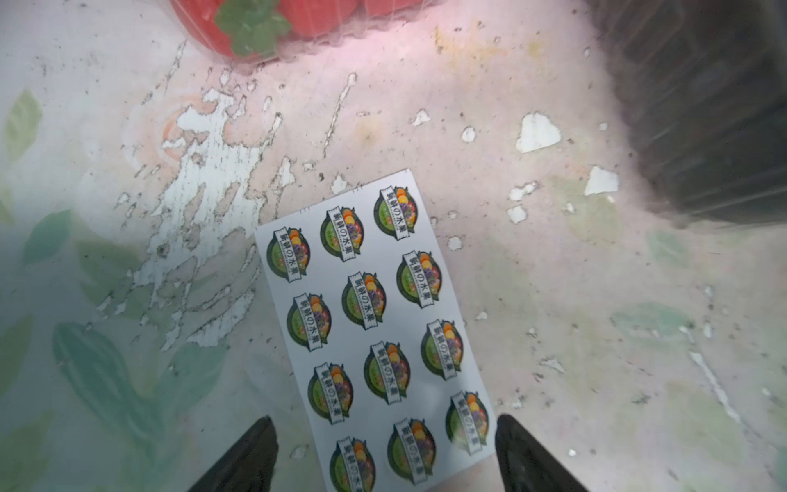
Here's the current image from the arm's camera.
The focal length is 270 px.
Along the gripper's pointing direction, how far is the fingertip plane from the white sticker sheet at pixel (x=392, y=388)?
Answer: 0.017 m
